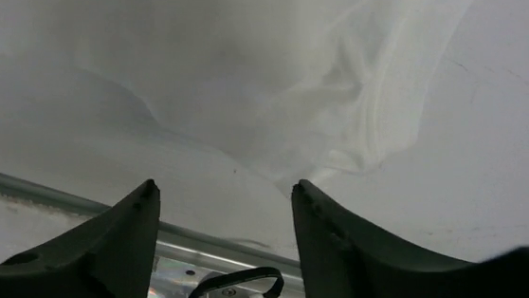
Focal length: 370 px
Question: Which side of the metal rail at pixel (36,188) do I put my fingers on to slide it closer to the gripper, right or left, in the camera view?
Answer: Left

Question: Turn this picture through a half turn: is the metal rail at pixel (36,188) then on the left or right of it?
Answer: Right

